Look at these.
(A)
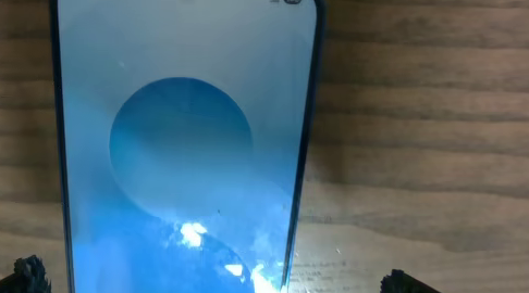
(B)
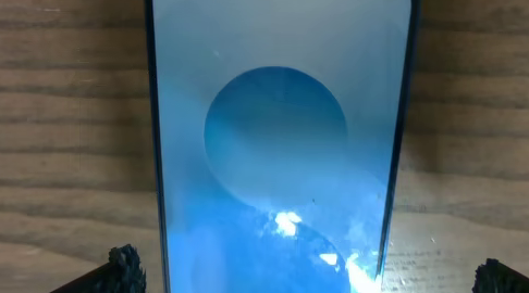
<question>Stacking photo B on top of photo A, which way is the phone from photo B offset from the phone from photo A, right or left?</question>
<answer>Right</answer>
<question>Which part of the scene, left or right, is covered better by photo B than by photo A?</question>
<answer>Left</answer>
